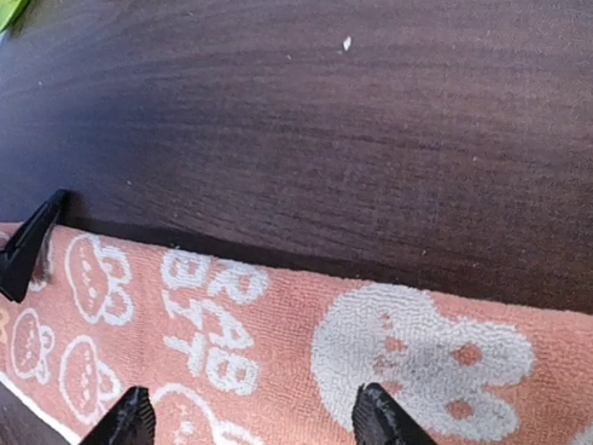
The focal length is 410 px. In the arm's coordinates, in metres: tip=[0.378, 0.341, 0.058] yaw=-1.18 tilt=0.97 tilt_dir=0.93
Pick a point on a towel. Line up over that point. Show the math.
Towel: at (254, 358)
Spot straight below the gripper: (320, 390)
Error right in the picture ≈ -0.025 m
Error up in the picture ≈ 0.011 m
Picture right, in the arm's axes = (cos(yaw), sin(yaw)) = (cos(-1.18), sin(-1.18)) = (0.381, -0.925)
Picture up, in the arm's axes = (-sin(yaw), cos(yaw)) = (0.925, 0.381)
Move = error right × picture right + error up × picture up = -0.025 × (0.381, -0.925) + 0.011 × (0.925, 0.381) = (0.001, 0.027) m
Goal = tip + move = (0.378, 0.341) + (0.001, 0.027) = (0.379, 0.368) m
Length of the move = √(0.001² + 0.027²) = 0.027 m
Lined up already (within 0.02 m)? 0.027 ≥ 0.02, so no
